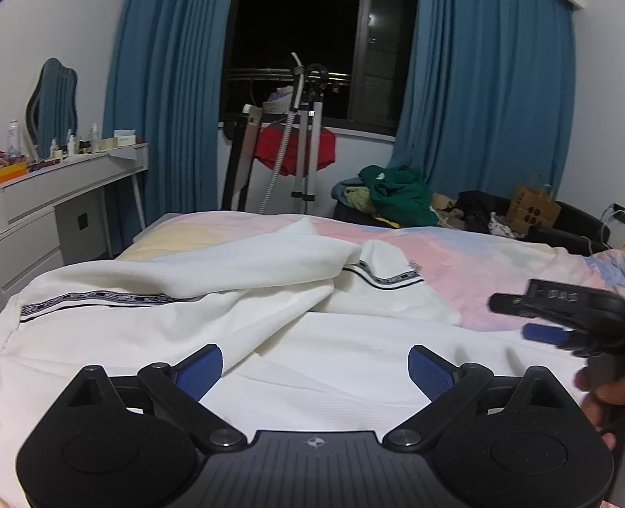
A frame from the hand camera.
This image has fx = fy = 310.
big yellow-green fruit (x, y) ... not visible
estimated 3D distance, the surface at (x=383, y=405) to the surface at (x=564, y=210) ... 211.5cm
bed (x, y) ... (x=497, y=272)
